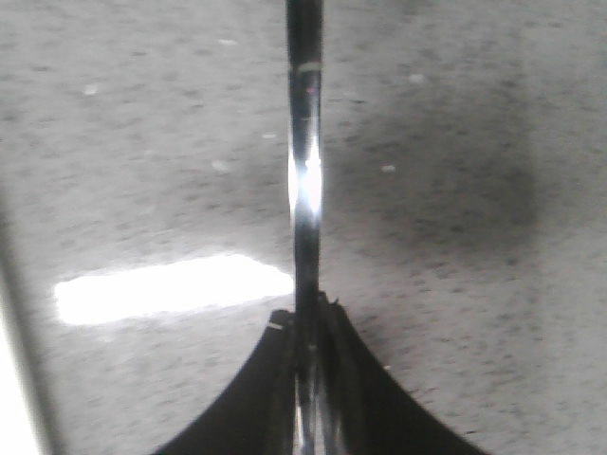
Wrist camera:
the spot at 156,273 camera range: 198 millimetres
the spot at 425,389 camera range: 203 millimetres
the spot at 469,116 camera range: 186 millimetres
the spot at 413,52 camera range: 183 millimetres
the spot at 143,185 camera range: 192 millimetres
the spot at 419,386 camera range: 203 millimetres
